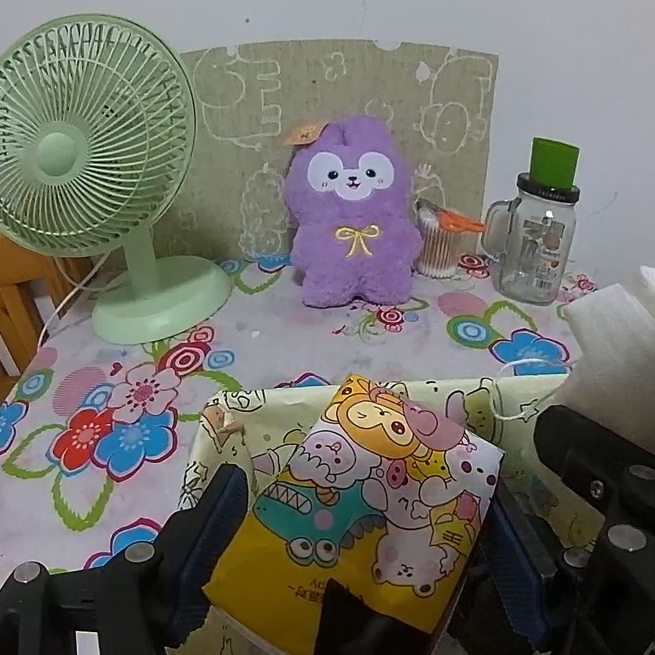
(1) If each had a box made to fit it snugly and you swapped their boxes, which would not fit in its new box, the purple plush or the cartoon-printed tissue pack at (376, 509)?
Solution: the purple plush
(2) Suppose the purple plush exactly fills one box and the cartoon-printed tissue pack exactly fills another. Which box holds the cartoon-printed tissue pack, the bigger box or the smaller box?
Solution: the smaller box
